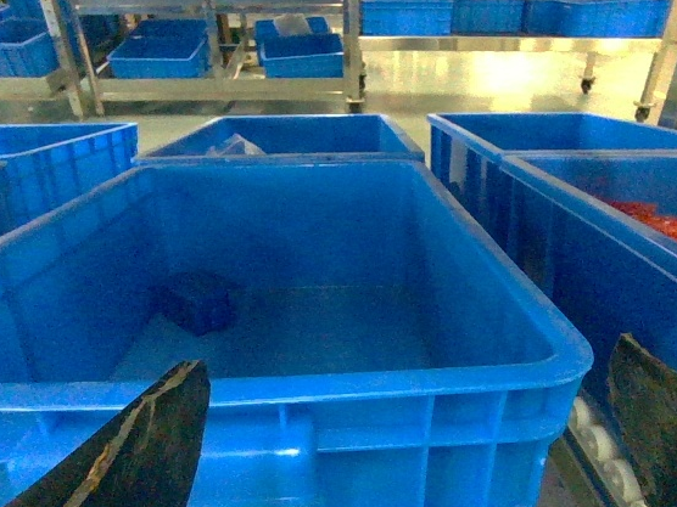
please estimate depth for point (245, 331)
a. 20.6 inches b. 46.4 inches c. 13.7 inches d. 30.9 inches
a.
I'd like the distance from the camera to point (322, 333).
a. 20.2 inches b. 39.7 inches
a.
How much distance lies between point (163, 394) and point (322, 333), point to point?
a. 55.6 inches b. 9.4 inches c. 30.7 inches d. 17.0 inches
d.
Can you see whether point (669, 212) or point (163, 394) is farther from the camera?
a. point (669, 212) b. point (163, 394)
a.
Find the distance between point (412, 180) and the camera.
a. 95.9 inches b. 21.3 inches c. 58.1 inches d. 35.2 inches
b.
